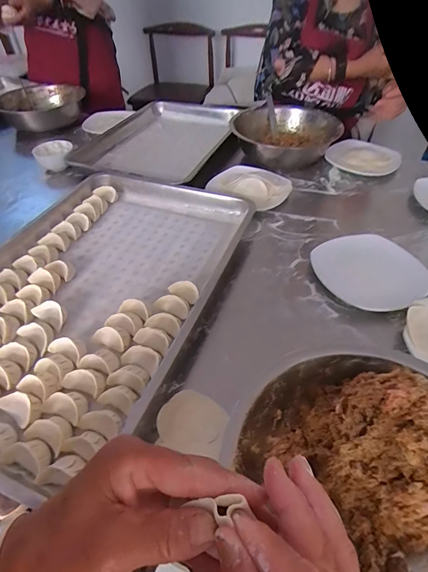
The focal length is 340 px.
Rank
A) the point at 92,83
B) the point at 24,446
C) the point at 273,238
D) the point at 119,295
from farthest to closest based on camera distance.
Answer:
the point at 92,83 > the point at 273,238 > the point at 119,295 > the point at 24,446

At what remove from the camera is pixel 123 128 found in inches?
40.76

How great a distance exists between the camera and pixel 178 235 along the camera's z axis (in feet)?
2.296

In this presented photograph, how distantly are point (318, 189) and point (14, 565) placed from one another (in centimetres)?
84.1

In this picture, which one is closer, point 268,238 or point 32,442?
point 32,442

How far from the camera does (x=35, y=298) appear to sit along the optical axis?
22.17 inches

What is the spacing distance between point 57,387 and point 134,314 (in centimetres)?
14.4

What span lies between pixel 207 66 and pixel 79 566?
2274 millimetres

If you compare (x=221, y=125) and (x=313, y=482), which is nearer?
(x=313, y=482)

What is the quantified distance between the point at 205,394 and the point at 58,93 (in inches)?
48.53

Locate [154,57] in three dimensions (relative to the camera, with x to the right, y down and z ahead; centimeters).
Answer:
(-32.1, -124.0, 184.9)

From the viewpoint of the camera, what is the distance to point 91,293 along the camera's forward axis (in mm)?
592

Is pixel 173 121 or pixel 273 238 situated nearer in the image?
pixel 273 238

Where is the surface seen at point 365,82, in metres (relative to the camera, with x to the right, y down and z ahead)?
(0.468, -0.625, 1.050)

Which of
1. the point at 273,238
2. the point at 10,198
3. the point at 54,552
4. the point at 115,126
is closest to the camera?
the point at 54,552

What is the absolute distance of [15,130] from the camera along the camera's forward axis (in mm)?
1143

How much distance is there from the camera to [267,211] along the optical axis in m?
0.742

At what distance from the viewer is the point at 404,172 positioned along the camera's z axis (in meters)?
0.860

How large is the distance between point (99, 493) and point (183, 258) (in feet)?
1.621

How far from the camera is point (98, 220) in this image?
0.737m

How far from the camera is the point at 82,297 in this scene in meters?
0.587

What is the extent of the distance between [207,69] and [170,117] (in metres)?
1.153

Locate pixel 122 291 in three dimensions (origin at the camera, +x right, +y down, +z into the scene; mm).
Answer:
(-160, 9, 595)
